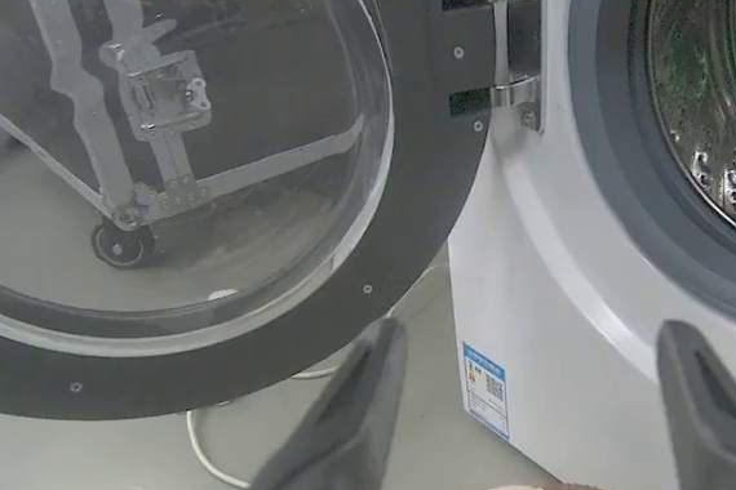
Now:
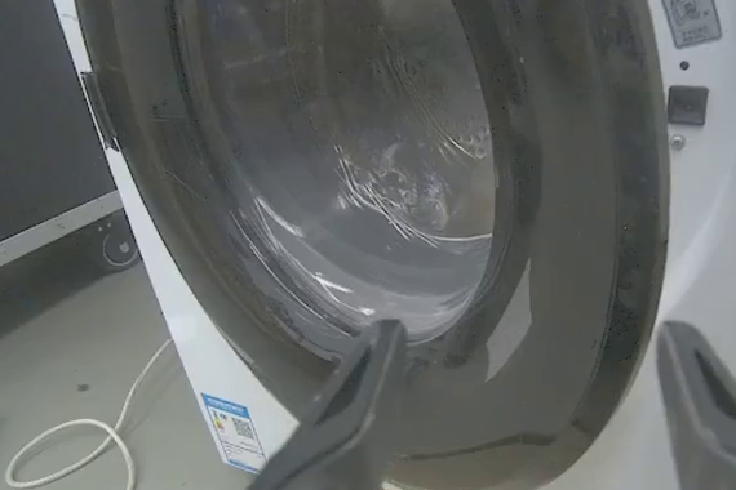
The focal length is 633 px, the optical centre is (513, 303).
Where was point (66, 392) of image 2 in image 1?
hidden
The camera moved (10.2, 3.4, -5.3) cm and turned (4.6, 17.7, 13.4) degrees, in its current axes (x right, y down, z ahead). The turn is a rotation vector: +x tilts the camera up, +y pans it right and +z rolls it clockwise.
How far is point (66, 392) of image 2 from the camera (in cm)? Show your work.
Match in image 1: hidden, so can't triangulate
Depth by eye ≈ 96.5 cm
